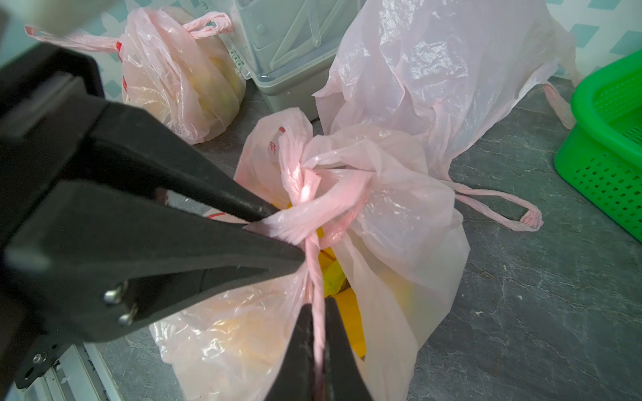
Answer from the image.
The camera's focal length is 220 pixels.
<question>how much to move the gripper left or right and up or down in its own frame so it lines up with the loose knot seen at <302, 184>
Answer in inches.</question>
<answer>left: 0.3 inches; up: 1.6 inches</answer>
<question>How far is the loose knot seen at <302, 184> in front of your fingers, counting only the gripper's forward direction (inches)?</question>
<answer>approx. 1.6 inches</answer>
